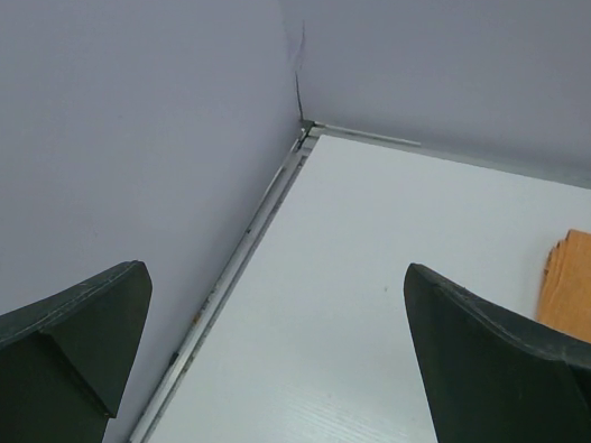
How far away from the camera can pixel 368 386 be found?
506 mm

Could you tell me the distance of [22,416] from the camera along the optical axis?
81mm

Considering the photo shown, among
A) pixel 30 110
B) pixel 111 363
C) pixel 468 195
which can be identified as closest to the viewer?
pixel 111 363

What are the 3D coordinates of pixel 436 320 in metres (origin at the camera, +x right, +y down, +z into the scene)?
(0.038, 0.026, 0.117)

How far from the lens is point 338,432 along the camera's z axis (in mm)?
483

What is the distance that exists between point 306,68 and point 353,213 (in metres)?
0.24

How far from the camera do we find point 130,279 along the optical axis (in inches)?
5.25

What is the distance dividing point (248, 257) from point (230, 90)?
0.781ft

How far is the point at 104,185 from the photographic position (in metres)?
0.42

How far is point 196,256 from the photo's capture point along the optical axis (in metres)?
0.60

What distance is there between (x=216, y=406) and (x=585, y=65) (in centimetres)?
59.6

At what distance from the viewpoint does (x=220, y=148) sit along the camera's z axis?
1.904 ft

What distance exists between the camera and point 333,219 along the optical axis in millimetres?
653

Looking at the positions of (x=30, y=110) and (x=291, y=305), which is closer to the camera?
(x=30, y=110)

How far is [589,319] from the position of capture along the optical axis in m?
0.49

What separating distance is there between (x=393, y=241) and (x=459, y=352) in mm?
520

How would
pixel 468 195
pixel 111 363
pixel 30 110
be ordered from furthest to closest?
pixel 468 195 → pixel 30 110 → pixel 111 363

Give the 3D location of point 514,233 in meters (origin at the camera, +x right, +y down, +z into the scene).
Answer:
(0.291, 0.016, 0.586)

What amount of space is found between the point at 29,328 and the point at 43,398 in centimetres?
1.5

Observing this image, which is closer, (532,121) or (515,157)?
(532,121)

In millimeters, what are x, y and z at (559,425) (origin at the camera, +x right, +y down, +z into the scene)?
(39, 30, 64)

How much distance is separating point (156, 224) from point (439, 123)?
44.7 cm

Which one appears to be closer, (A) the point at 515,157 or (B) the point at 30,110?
(B) the point at 30,110
